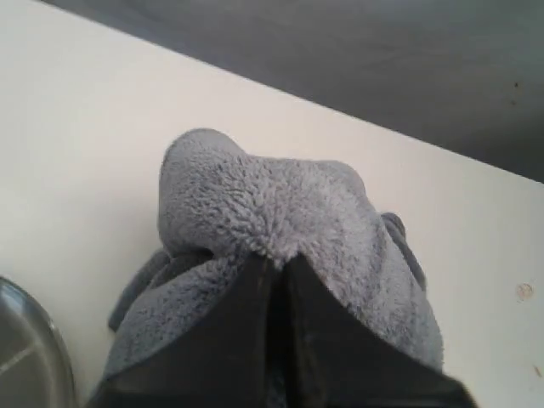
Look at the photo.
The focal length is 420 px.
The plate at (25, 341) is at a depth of 13 inches.
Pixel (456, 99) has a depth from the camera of 31 inches.
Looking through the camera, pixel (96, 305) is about 15 inches away.
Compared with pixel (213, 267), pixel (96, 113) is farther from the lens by 14 inches.
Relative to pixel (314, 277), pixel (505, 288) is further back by 12 inches.
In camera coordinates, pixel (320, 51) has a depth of 32 inches.
